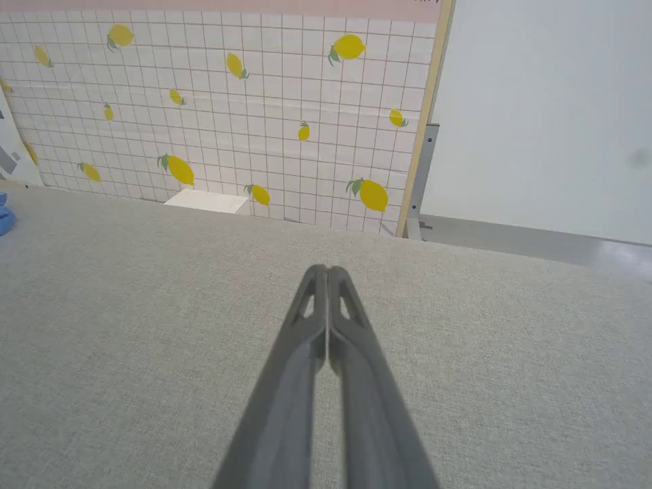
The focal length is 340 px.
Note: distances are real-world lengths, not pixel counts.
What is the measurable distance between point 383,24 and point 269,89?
306mm

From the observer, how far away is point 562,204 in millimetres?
1043

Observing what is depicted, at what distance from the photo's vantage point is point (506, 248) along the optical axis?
1.147 m

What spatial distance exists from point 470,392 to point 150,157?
106.8cm

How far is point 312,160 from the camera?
0.923 m

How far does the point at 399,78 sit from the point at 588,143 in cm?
59.4

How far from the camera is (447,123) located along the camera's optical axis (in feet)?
3.211

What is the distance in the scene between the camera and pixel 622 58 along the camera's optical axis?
82.0 centimetres

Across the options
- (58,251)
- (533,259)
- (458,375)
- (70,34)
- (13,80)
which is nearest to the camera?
(458,375)

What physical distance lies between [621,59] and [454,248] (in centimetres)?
82.6

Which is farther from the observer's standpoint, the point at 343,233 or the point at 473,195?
the point at 473,195

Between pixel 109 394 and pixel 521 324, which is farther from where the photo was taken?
pixel 521 324

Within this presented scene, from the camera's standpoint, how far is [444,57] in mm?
888

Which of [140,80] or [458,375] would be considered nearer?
[458,375]

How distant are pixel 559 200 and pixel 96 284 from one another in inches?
47.25

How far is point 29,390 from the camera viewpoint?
230 millimetres

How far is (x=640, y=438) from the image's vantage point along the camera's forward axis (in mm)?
240

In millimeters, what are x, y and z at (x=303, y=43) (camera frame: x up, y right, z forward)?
(473, -52, 775)

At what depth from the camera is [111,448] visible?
20.4 centimetres

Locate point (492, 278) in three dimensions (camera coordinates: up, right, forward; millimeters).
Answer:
(-39, 191, 390)

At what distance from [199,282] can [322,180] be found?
26.05 inches

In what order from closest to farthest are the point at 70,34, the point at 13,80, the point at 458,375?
the point at 458,375 < the point at 70,34 < the point at 13,80

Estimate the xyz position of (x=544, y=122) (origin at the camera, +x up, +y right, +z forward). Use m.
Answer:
(0.338, 0.606, 0.931)
